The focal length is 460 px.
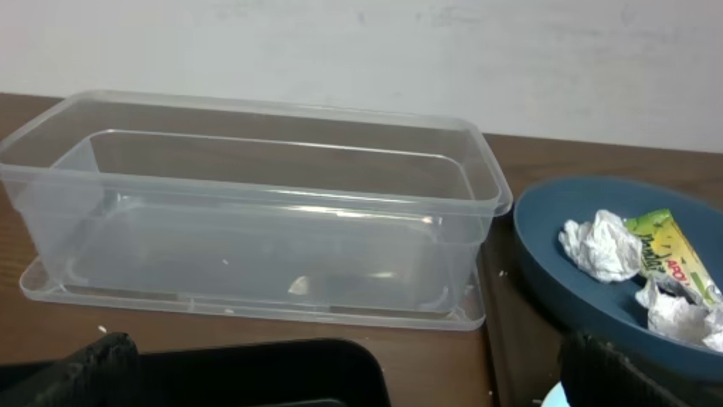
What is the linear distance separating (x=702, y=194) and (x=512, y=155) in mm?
207

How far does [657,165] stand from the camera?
22.72 inches

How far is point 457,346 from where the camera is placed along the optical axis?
1.006 feet

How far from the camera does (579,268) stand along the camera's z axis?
379 mm

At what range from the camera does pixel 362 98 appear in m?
0.604

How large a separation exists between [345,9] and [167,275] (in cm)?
38.3

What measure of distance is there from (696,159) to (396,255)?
518 millimetres

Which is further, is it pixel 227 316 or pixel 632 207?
pixel 632 207

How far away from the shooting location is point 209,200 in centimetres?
27.1

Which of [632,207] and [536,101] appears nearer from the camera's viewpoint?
[632,207]

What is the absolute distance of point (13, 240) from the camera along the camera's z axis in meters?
0.362

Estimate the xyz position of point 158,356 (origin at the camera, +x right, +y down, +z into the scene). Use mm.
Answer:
(-102, 77, 229)

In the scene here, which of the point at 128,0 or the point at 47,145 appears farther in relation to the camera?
the point at 128,0

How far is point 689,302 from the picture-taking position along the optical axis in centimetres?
32.4

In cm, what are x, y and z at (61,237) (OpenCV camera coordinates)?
(-19.9, 2.3, 29.8)

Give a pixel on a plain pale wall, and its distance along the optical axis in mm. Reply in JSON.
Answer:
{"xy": [458, 7], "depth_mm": 537}

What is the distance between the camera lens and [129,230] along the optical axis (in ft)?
0.954

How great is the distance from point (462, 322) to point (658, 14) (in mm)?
460
